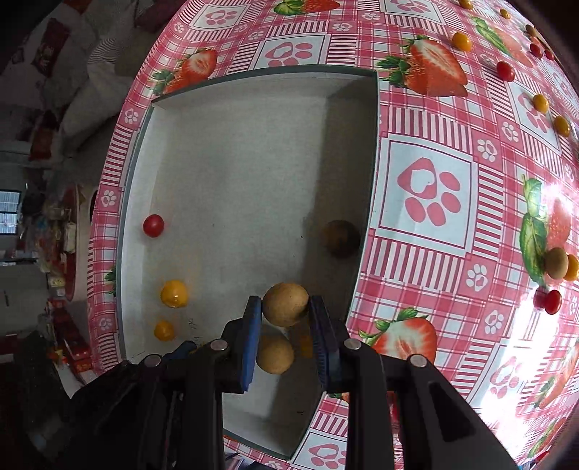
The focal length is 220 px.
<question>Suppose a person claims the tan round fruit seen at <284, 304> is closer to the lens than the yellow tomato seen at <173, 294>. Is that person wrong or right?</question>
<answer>Right.</answer>
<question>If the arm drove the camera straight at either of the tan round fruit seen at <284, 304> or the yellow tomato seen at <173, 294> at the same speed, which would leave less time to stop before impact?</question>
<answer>The tan round fruit.</answer>
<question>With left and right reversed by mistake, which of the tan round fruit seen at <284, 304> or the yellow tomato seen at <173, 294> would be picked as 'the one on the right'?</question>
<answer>The yellow tomato.</answer>
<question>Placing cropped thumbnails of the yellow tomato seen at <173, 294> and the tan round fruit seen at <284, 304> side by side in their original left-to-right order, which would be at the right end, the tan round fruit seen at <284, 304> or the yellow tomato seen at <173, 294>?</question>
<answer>The tan round fruit.</answer>
